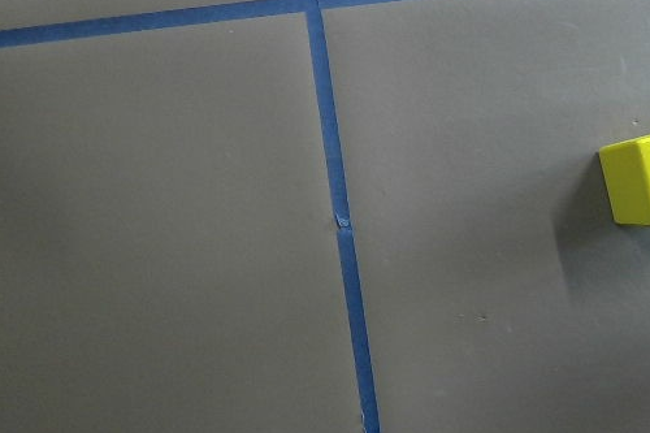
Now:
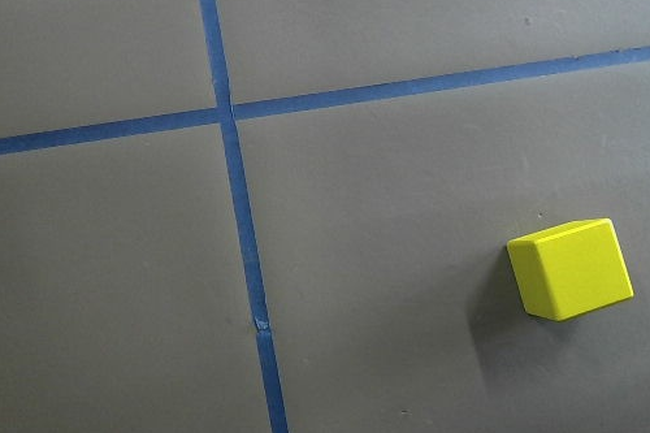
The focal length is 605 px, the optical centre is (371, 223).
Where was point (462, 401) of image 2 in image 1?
[543, 310]
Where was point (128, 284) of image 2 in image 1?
[210, 175]
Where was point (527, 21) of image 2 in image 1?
out of view
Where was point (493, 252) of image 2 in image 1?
[584, 159]
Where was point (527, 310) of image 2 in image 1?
[616, 219]
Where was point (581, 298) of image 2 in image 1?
out of view
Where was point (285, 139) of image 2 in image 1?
[371, 31]
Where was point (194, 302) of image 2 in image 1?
[275, 196]
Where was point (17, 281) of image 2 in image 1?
[100, 167]
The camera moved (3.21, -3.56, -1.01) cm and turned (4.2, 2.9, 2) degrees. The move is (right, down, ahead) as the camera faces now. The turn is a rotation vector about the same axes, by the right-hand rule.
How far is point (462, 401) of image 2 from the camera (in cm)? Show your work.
Same point in image 1: (543, 310)
Lens distortion: small
With the camera's turn undone = (543, 310) rotated by (-4.2, -2.9, -2) degrees = (516, 349)
Disparity in x = 516 − 462 = 54 px
Pixels from centre = 516 − 371 = 145 px
Depth = (focal length × move right − pixels from centre × move ahead) / disparity = (605 × 3.21 − 145 × (-1.01)) / 54 = (1942.05 − (-146.45)) / 54 = 2088.5 / 54 = 38.7 cm
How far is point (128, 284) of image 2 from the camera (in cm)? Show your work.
Same point in image 1: (210, 175)
Lens distortion: small
With the camera's turn undone = (210, 175) rotated by (-4.2, -2.9, -2) degrees = (176, 225)
Disparity in y = 225 − 284 = -59 px
Pixels from centre = 225 − 223 = 2 px
Depth = (focal length × move down − pixels from centre × move ahead) / disparity = (605 × (-3.56) − 2 × (-1.01)) / (-59) = (-2153.8 − (-2.02)) / (-59) = -2151.78 / (-59) = 36.5 cm
